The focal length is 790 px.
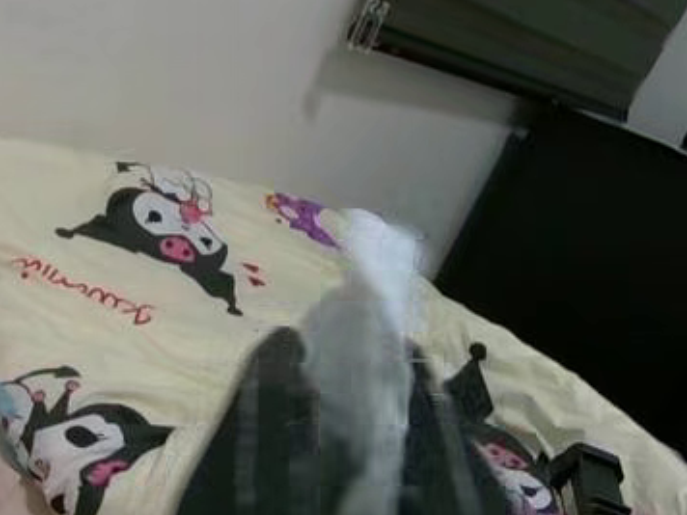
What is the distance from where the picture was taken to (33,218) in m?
0.78

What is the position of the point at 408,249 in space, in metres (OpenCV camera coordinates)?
(0.007, -0.001, 0.089)

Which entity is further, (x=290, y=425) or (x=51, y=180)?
(x=51, y=180)

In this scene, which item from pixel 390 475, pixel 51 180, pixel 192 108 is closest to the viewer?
pixel 390 475

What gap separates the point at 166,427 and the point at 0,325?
17.3 centimetres

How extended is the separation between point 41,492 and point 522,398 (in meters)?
0.48

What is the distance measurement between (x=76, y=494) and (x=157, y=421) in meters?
0.09

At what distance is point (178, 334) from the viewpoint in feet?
2.44

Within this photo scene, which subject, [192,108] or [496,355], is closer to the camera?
[496,355]

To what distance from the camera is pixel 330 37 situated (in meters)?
1.11

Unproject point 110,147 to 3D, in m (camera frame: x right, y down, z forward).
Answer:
(-0.293, -0.138, 0.955)

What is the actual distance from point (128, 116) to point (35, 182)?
16.9 centimetres

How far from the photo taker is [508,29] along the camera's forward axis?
1339 mm

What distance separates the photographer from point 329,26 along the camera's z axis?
1.09m

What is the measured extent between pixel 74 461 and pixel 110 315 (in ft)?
0.67

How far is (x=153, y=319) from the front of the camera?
0.75 meters

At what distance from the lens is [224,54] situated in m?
1.00

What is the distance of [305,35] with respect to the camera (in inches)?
42.31

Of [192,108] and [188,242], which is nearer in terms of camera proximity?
[188,242]

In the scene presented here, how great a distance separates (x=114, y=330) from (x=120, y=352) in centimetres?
3.3

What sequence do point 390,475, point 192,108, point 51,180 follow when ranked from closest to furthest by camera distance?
point 390,475
point 51,180
point 192,108

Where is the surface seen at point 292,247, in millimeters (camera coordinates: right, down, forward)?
(-68, -13, 1009)

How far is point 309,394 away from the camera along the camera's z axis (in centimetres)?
8.4
